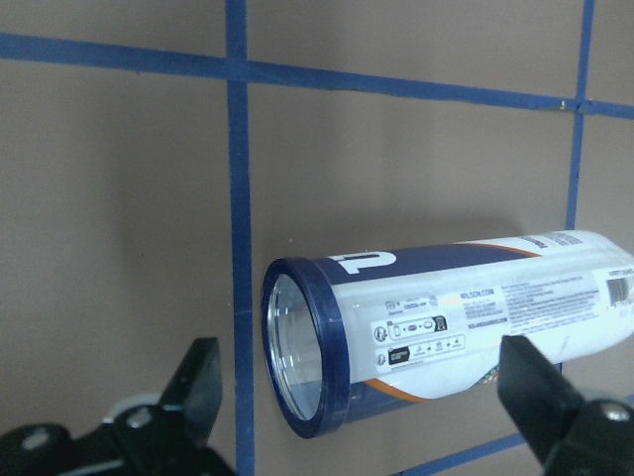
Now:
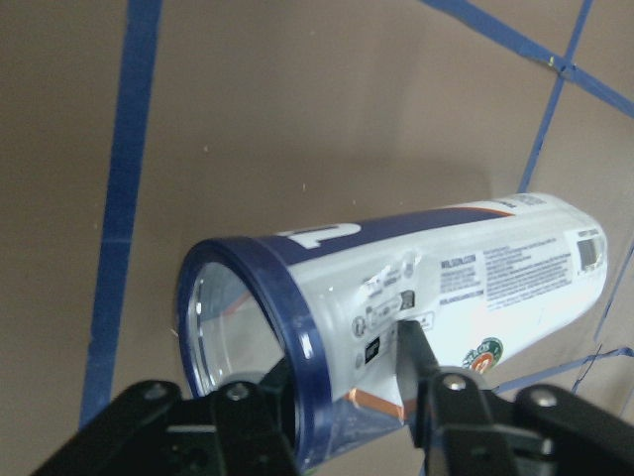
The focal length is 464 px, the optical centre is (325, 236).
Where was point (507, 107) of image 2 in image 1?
[530, 152]
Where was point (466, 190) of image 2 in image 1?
[510, 227]
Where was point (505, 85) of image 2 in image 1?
[523, 136]
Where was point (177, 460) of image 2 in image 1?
on the gripper
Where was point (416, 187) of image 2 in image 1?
[461, 234]
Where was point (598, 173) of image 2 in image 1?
out of view
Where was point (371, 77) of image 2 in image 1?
[400, 162]
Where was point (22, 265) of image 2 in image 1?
[188, 336]
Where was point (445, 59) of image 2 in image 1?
[459, 132]
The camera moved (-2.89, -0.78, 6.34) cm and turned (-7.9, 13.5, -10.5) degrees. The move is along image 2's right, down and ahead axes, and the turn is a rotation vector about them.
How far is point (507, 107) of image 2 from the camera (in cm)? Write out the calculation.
Match in image 1: (530, 152)
Lens distortion: small
Without the rotation = (530, 152) rotated by (7.9, -13.5, 10.5) degrees = (431, 121)
Disparity in x = 431 − 507 = -76 px
Pixels from centre = 431 − 325 = 106 px
Depth = (focal length × move right − pixels from centre × move ahead) ÷ disparity = (464 × (-2.89) − 106 × 6.34) ÷ (-76) = (-1340.96 − 672.04) ÷ (-76) = -2013 ÷ (-76) = 26.5 cm
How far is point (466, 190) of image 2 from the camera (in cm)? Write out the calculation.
Match in image 1: (510, 227)
Lens distortion: small
Without the rotation = (510, 227) rotated by (7.9, -13.5, 10.5) degrees = (398, 188)
Disparity in x = 398 − 466 = -68 px
Pixels from centre = 398 − 325 = 73 px
Depth = (focal length × move right − pixels from centre × move ahead) ÷ disparity = (464 × (-2.89) − 73 × 6.34) ÷ (-68) = (-1340.96 − 462.82) ÷ (-68) = -1803.78 ÷ (-68) = 26.5 cm
